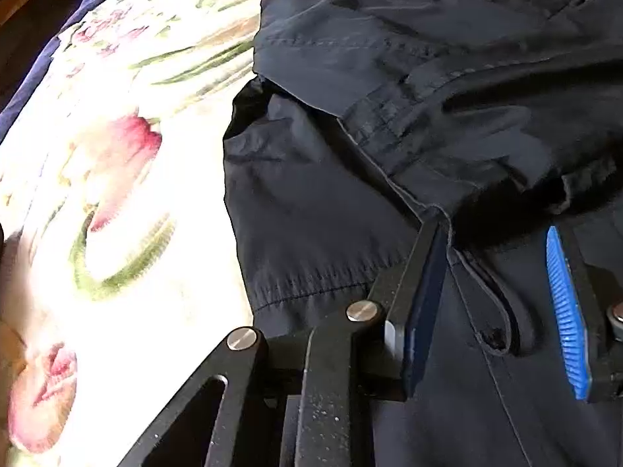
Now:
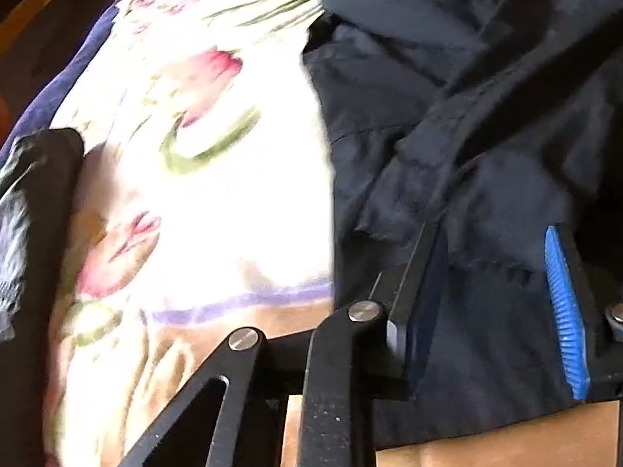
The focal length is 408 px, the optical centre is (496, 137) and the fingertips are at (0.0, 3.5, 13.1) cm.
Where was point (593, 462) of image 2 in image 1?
out of view
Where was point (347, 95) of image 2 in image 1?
[274, 226]
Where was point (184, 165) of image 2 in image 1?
[95, 290]
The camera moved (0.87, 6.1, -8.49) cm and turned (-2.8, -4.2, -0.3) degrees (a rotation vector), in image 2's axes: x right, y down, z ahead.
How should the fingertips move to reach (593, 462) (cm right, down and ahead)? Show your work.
Match in image 1: out of view, so can't triangulate
Estimated depth ≈ 11.3 cm
Right of the camera ≈ 3.7 cm
Down from the camera ≈ 12.2 cm
Offset = (right, down, depth) - fingertips = (3.7, 12.2, 11.3) - (0.0, 3.5, 13.1) = (3.7, 8.7, -1.8) cm
Between the fingers? no
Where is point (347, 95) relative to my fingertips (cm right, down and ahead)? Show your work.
Match in image 1: (274, 226)
Lens distortion: too large to triangulate
Estimated depth ≈ 26.1 cm
Right of the camera ≈ -10.0 cm
Down from the camera ≈ -2.9 cm
Offset = (right, down, depth) - fingertips = (-10.0, -2.9, 26.1) - (0.0, 3.5, 13.1) = (-10.0, -6.4, 13.0) cm
Between the fingers? no
